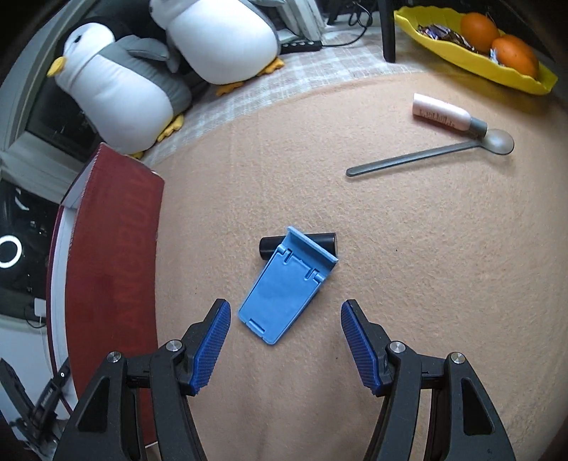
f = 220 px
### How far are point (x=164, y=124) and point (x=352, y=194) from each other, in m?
0.297 meters.

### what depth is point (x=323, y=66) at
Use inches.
7.8 inches.

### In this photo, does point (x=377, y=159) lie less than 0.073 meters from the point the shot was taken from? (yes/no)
No.

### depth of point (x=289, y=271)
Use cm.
13.5 centimeters.

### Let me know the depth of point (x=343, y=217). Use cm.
14.8 centimeters.

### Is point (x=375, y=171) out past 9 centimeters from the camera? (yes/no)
Yes.

